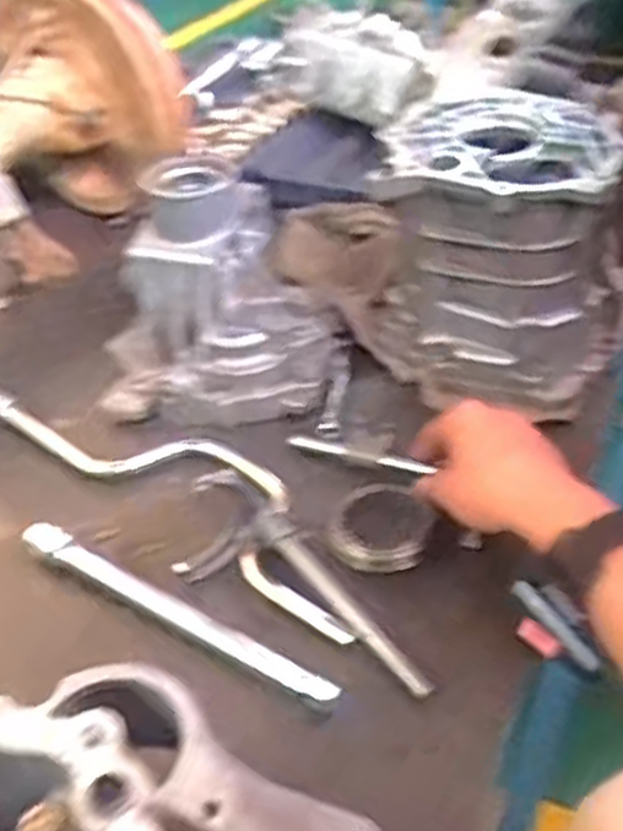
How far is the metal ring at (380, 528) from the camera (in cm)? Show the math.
Opposite edges: (326, 525), (434, 525)
Actual size: about 7.6 cm
Apparent size = 434 - 326 = 108 px
Focal length: about 930 px
Distance from the camera = focal length * actual size / apparent size = 930 * 7.6 / 108 = 65.4 cm
